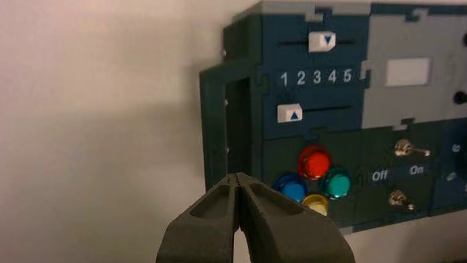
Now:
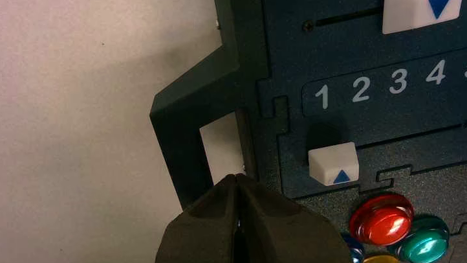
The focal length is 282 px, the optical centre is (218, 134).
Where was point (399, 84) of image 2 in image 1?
[317, 78]
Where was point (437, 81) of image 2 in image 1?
[333, 80]
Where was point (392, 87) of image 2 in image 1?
[315, 79]
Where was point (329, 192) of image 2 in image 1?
[286, 133]
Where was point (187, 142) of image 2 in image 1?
[222, 84]
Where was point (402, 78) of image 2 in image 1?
[318, 75]
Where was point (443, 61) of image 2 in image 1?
[334, 70]
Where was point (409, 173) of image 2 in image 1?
[326, 132]
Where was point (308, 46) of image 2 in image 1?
[281, 49]
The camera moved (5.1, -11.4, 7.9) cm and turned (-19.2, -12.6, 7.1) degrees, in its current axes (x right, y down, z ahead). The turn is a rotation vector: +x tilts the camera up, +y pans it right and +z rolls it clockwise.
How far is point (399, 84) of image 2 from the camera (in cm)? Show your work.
Same point in image 1: (317, 78)
Lens distortion: small
Corrected for the turn = (317, 78) rotated by (19.2, 12.6, -7.1) degrees = (400, -67)
Parallax in y = -67 - 84 = -151 px
Pixels from centre = -67 - 134 = -201 px
Depth = (focal length · move down - pixels from centre · move ahead) / parallax = (282 · (-11.4) - (-201) · 7.9) / (-151) = (-3214.8 - (-1587.9)) / (-151) = -1626.9 / (-151) = 10.8 cm
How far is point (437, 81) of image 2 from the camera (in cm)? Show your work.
Same point in image 1: (333, 80)
Lens distortion: small
Corrected for the turn = (333, 80) rotated by (19.2, 12.6, -7.1) degrees = (424, -69)
Parallax in y = -69 - 81 = -150 px
Pixels from centre = -69 - 134 = -203 px
Depth = (focal length · move down - pixels from centre · move ahead) / parallax = (282 · (-11.4) - (-203) · 7.9) / (-150) = (-3214.8 - (-1603.7)) / (-150) = -1611.1 / (-150) = 10.7 cm
